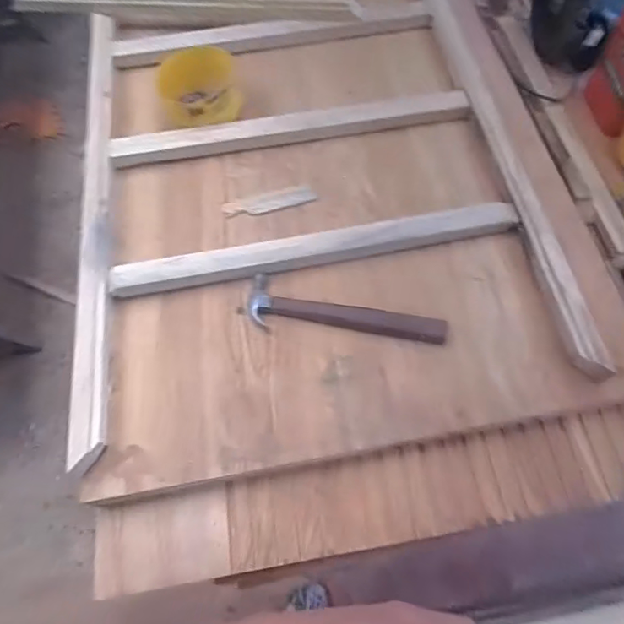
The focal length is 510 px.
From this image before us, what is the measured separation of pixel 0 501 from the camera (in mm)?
1803

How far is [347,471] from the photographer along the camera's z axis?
0.786 meters

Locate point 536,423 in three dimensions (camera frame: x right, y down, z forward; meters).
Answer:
(0.366, 0.180, 0.801)

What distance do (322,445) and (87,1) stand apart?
116.2 cm

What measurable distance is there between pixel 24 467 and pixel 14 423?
169 mm

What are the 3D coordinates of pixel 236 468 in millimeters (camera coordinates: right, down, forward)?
(-108, 230, 756)

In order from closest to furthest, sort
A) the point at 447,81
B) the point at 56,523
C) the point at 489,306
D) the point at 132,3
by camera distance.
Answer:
the point at 489,306, the point at 447,81, the point at 132,3, the point at 56,523

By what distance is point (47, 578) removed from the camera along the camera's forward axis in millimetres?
1702

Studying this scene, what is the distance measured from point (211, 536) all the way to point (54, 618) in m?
1.273

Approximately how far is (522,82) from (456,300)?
67.5cm

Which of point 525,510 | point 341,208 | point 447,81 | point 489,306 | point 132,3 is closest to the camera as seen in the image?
point 525,510

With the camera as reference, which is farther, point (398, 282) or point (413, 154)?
point (413, 154)

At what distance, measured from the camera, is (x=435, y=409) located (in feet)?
2.525

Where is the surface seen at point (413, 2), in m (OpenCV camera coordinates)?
(0.260, -0.779, 1.246)

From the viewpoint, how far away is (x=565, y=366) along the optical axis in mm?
781

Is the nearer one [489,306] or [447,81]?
[489,306]

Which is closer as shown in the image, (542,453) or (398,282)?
(542,453)

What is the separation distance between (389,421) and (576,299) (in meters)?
0.360

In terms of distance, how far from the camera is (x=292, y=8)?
3.994ft

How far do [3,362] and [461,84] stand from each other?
190.8 centimetres

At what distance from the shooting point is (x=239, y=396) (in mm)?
801

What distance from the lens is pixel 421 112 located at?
3.299 feet

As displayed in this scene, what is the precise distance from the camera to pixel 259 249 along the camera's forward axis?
0.896 meters
